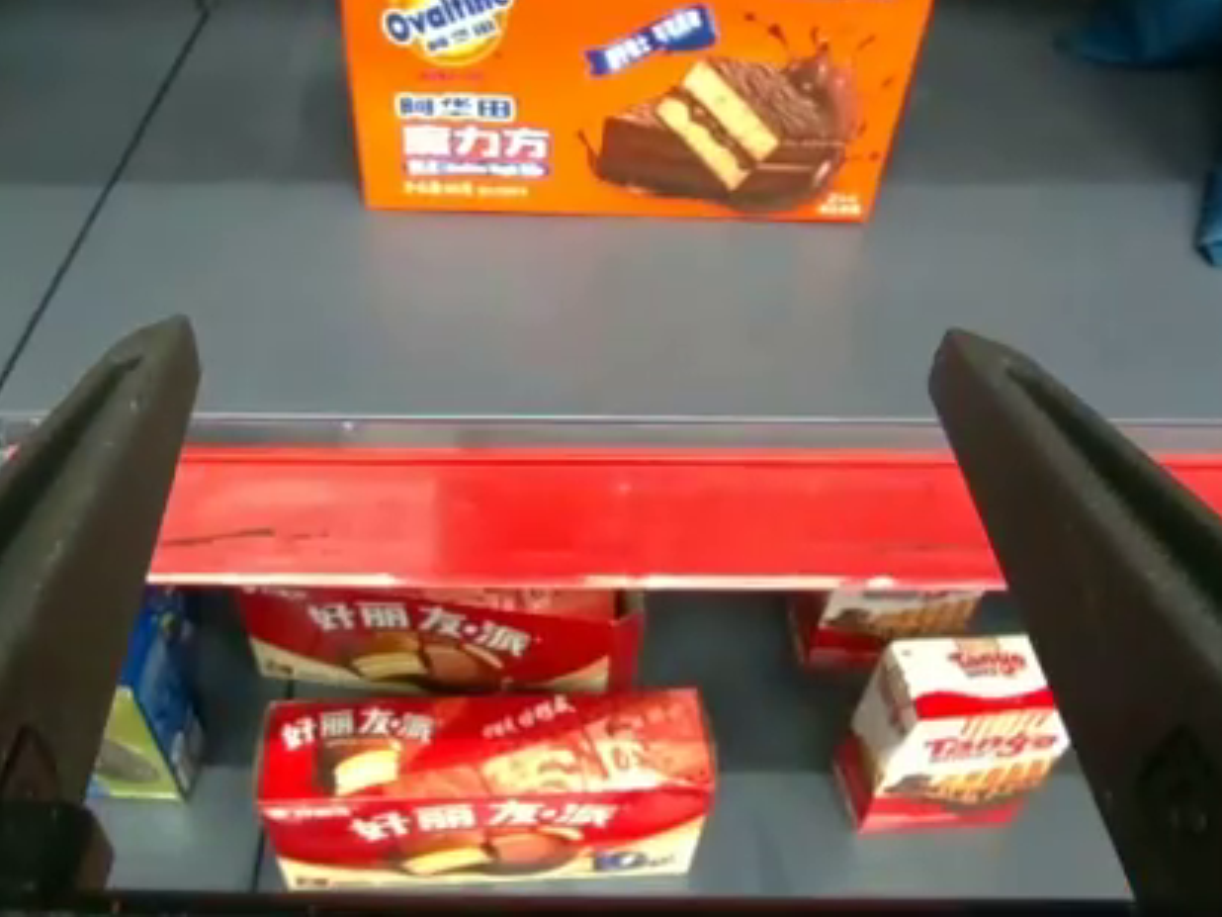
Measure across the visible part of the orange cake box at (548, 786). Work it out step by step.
Physical size ≈ 23.1 cm
Endpoints: (259, 796), (712, 781)
Size in pixels = √((712 - 259)² + (796 - 781)²) = 453 px
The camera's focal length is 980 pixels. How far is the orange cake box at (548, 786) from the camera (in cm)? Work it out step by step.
Distance from the camera = focal length · physical size / size in pixels = 980 · 23.1 / 453 = 50.0 cm
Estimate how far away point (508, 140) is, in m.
0.324
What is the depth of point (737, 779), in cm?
60.5
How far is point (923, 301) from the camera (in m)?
0.310
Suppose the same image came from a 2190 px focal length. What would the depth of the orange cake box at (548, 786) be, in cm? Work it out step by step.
Distance from the camera = focal length · physical size / size in pixels = 2190 · 23.1 / 453 = 111.7 cm
